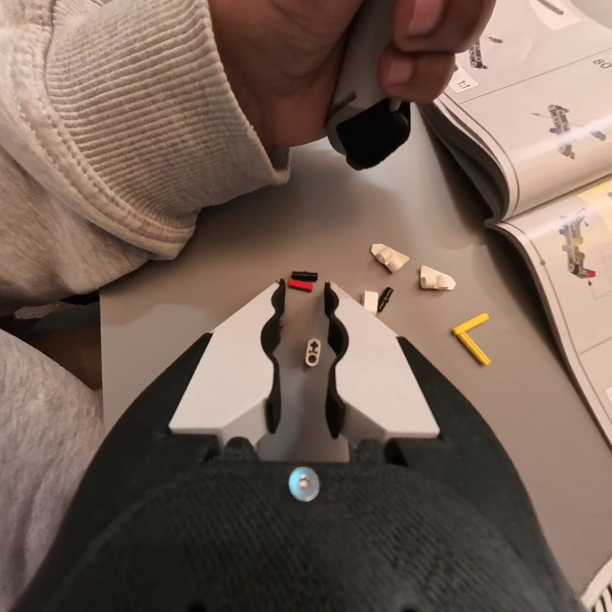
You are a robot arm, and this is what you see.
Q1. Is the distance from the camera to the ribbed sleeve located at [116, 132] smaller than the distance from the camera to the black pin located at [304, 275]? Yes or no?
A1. yes

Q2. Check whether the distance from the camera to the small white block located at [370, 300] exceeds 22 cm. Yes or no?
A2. no

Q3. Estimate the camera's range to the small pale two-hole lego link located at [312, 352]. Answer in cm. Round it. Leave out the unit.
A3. 15

